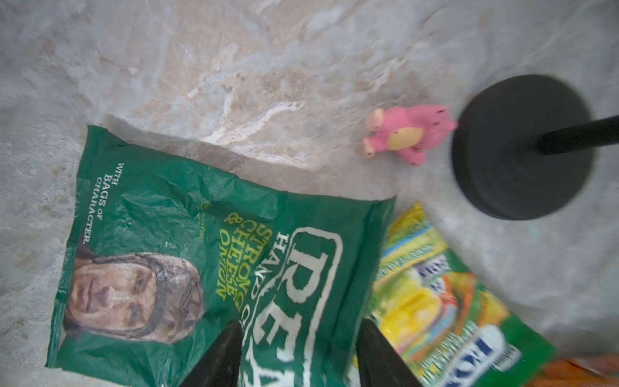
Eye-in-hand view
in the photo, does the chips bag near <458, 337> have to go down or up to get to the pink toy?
up
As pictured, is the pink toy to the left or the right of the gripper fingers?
right
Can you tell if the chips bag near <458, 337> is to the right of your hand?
Yes.
